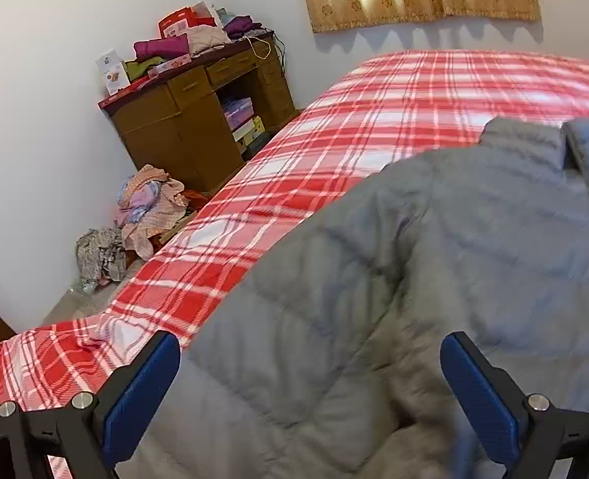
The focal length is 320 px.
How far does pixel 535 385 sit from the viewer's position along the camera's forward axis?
11.8 centimetres

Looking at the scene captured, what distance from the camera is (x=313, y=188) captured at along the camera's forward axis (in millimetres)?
447

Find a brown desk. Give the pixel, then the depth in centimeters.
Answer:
(194,119), 145.0 centimeters

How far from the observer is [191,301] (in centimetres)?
34.2

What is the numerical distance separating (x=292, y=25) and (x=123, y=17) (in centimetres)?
116.5

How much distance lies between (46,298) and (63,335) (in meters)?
1.401

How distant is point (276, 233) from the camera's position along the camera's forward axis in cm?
38.9

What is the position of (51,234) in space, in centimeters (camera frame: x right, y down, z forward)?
(-129.9, -3.0, 131.9)

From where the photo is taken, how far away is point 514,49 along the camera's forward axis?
52.61 inches

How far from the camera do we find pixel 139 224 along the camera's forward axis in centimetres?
147.9

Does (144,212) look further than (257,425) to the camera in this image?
Yes

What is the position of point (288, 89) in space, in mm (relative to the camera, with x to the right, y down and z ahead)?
(-51, -1141, 2220)

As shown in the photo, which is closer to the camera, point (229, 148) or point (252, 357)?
point (252, 357)

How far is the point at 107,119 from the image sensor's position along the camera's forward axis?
1.510m

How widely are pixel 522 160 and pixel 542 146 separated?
4.1 cm

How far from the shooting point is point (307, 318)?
0.711ft

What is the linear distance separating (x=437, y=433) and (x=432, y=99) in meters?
0.685

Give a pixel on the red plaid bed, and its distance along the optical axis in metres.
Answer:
(357, 114), 0.638 metres

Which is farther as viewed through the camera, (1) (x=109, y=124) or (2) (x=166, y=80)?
(1) (x=109, y=124)

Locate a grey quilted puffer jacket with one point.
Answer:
(485,257)
